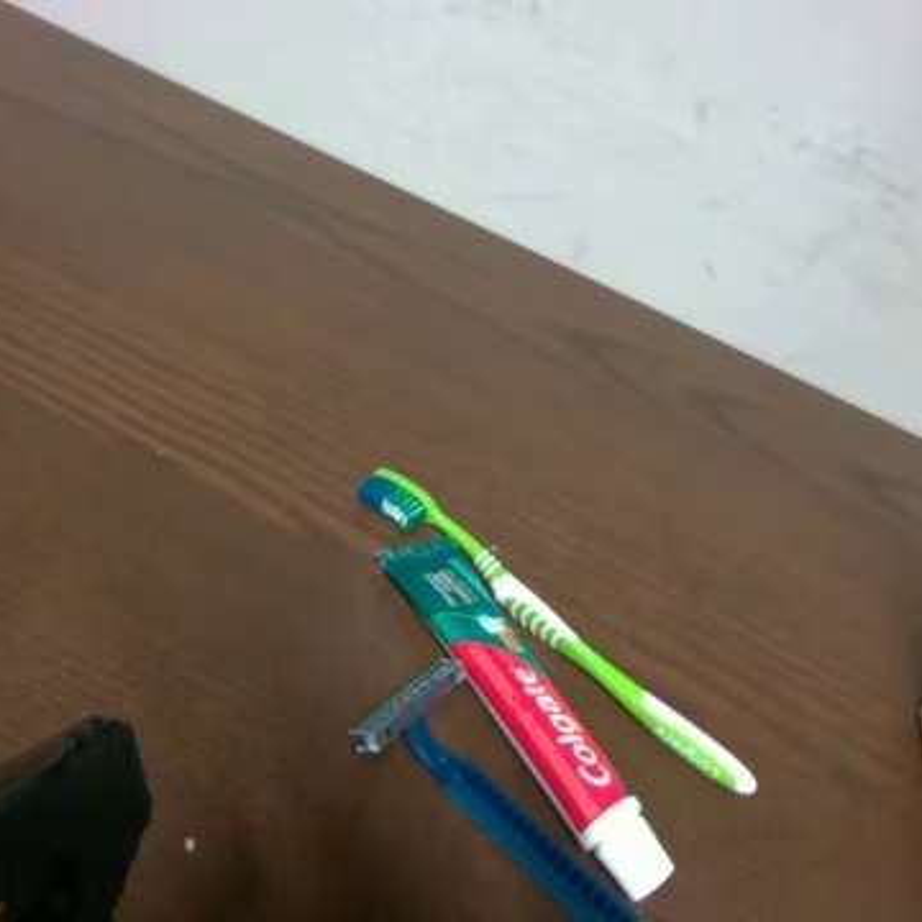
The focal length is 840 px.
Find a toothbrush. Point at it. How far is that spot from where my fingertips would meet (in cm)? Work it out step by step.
Where the fingertips would meet: pixel (511, 758), depth ≈ 9.5 cm
Toothbrush: pixel (390, 490), depth ≈ 33.3 cm
Forward = object depth - fingertip depth = 33.3 - 9.5 = 23.8 cm
Right of the fingertips ≈ -5.1 cm
Down from the fingertips ≈ -2.3 cm
Distance = √(forward² + right² + down²) = √(23.8² + (-5.1)² + (-2.3)²) = 24.4 cm
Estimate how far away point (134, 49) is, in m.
0.587
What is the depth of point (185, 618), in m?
0.266
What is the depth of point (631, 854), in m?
0.242
